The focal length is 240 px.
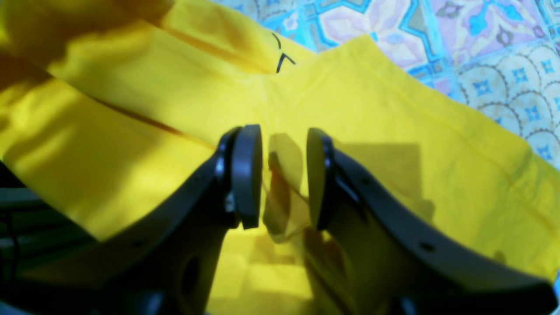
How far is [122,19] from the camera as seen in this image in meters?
0.174

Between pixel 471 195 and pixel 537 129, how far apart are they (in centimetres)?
6.9

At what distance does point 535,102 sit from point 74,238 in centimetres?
36.4

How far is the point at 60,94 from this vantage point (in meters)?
0.188

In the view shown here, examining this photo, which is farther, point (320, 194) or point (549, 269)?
point (549, 269)

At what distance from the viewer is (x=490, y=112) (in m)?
0.167

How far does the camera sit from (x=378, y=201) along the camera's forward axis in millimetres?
71

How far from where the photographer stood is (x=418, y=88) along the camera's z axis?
0.168 metres

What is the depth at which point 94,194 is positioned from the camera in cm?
18.3

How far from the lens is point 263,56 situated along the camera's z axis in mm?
180

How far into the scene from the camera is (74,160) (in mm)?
187

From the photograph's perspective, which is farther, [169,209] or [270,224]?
[270,224]

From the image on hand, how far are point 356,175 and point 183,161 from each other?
141 millimetres

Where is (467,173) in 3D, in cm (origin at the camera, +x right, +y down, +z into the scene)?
(12.5, 1.0, 15.9)

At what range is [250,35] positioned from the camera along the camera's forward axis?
0.586 feet

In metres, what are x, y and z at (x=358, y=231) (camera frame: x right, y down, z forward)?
(0.025, 0.023, 0.075)

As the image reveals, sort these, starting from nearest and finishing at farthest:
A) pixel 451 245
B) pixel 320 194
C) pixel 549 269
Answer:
pixel 451 245 < pixel 320 194 < pixel 549 269

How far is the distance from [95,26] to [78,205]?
0.133 metres

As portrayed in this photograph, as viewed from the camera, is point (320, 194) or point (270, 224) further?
point (270, 224)

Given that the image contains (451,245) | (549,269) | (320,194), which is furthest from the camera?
(549,269)

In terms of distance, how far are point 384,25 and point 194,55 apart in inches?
5.61

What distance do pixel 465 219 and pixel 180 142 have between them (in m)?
0.208

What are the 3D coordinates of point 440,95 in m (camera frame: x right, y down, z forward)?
(0.112, -0.043, 0.166)
